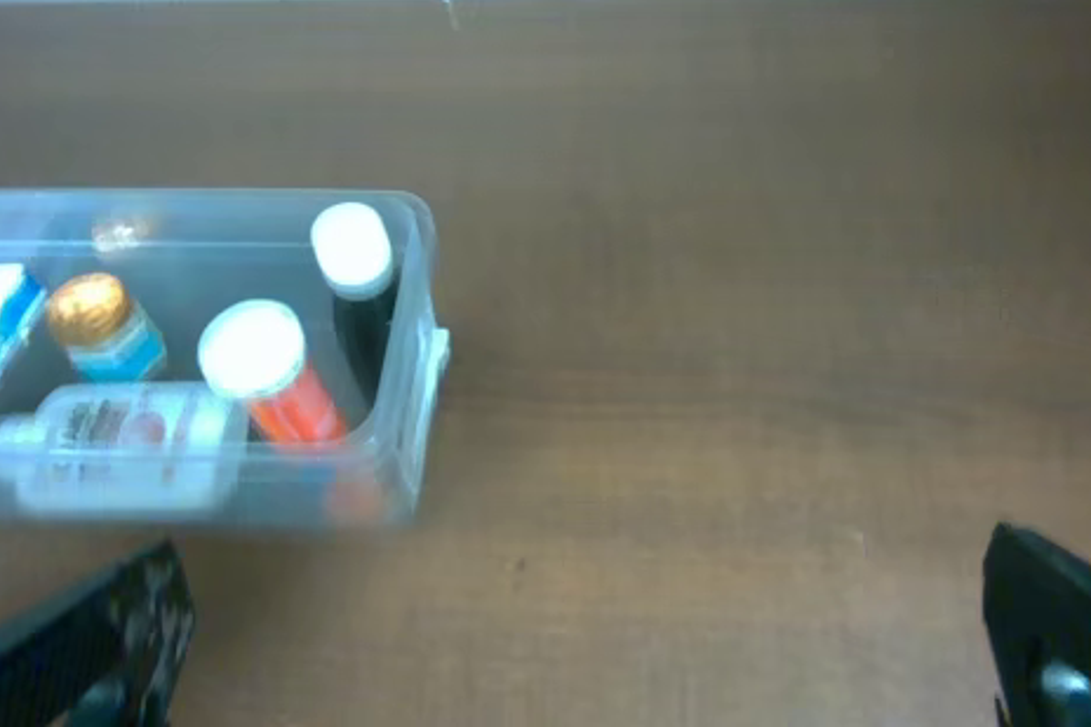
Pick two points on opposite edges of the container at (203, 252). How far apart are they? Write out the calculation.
True size ≈ 15.1 cm
Edges: (128, 191), (128, 518)
Size in the image = 518 - 191 = 327 px
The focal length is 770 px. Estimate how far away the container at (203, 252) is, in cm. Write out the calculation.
Depth = focal length * true size / size in the image = 770 * 15.1 / 327 = 35.6 cm
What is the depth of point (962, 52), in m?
0.556
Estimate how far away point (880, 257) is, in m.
0.441
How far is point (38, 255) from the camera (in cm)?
39.1
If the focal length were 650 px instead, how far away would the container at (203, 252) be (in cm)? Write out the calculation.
Depth = focal length * true size / size in the image = 650 * 15.1 / 327 = 30.0 cm
